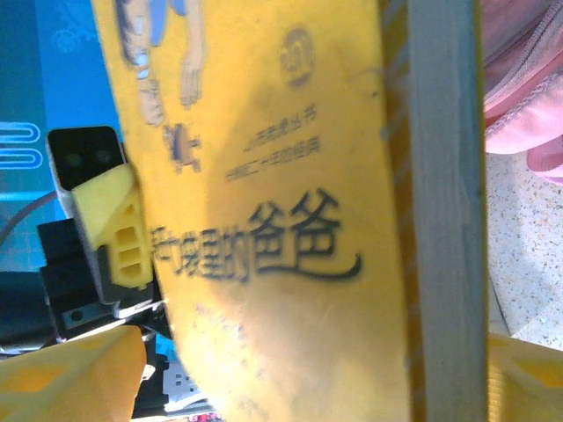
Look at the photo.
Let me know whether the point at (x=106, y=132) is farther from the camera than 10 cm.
yes

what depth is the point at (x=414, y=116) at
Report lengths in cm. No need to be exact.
It's about 4 cm away.

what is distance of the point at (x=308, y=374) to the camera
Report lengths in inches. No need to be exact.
3 in from the camera.

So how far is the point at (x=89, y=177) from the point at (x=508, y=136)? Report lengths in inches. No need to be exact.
Somewhere around 11 in.

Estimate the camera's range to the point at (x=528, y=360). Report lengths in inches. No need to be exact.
Somewhere near 3 in.

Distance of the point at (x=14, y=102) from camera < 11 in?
no

